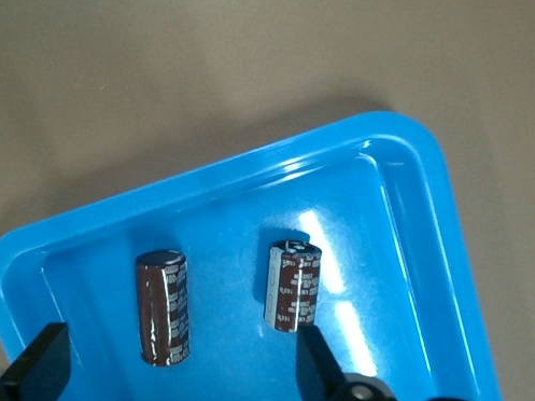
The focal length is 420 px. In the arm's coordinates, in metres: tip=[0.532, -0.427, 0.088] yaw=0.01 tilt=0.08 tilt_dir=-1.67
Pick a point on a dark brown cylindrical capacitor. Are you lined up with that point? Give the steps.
Dark brown cylindrical capacitor: at (160, 268)
Going straight down, the gripper lands at: (193, 268)
Error right in the image ≈ -0.016 m
Error up in the image ≈ 0.010 m
Image right, in the arm's axes = (cos(yaw), sin(yaw)) = (cos(0.01), sin(0.01)) = (1.000, 0.010)
Image up, in the arm's axes = (-sin(yaw), cos(yaw)) = (-0.010, 1.000)
Move = error right × image right + error up × image up = -0.016 × (1.000, 0.010) + 0.010 × (-0.010, 1.000) = (-0.016, 0.010) m
Target = tip + move = (0.532, -0.427) + (-0.016, 0.010) = (0.516, -0.417) m
Distance to move = √((-0.016)² + 0.010²) = 0.019 m
Lined up (within 0.02 m)? 0.019 < 0.02, so yes
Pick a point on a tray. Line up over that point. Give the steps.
Tray: at (357, 187)
Going straight down, the gripper lands at: (193, 268)
Error right in the image ≈ 0.098 m
Error up in the image ≈ 0.048 m
Image right, in the arm's axes = (cos(yaw), sin(yaw)) = (cos(0.01), sin(0.01)) = (1.000, 0.010)
Image up, in the arm's axes = (-sin(yaw), cos(yaw)) = (-0.010, 1.000)
Move = error right × image right + error up × image up = 0.098 × (1.000, 0.010) + 0.048 × (-0.010, 1.000) = (0.098, 0.049) m
Target = tip + move = (0.532, -0.427) + (0.098, 0.049) = (0.630, -0.378) m
Distance to move = √(0.098² + 0.049²) = 0.110 m
Lined up before moving (within 0.02 m)? 0.110 ≥ 0.02, so no
